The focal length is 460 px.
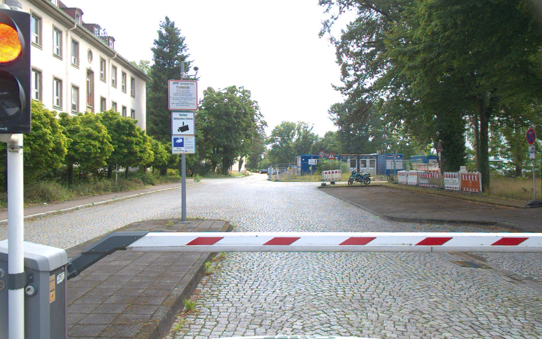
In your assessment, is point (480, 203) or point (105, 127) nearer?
point (480, 203)

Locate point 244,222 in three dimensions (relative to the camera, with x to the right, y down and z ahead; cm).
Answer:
(-88, 153, 1306)

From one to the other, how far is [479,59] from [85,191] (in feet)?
68.8

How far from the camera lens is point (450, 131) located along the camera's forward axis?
35.7m

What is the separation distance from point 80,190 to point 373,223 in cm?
1773

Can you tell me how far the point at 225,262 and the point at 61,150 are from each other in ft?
51.5

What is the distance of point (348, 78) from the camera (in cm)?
4058

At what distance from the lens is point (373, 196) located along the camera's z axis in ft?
86.2

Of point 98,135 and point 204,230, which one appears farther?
point 98,135

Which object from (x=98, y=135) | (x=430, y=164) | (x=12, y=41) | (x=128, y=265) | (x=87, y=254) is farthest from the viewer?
(x=430, y=164)

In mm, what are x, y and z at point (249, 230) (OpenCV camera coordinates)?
(-660, 1534, 11472)

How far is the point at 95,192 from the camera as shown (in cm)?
2611

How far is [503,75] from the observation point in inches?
628

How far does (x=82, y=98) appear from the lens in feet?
122

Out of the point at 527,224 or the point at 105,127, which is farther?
the point at 105,127

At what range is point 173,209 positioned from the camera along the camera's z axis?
55.9 ft

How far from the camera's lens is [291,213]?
16.4 metres

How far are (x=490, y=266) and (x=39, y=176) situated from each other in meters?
21.5

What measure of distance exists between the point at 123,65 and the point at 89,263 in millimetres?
47474

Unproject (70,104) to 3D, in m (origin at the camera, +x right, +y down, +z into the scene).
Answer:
(-15.69, -4.53, 34.96)

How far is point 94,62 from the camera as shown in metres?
39.6

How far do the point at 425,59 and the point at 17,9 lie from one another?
558 inches

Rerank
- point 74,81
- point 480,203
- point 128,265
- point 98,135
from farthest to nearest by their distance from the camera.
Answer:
point 74,81
point 98,135
point 480,203
point 128,265
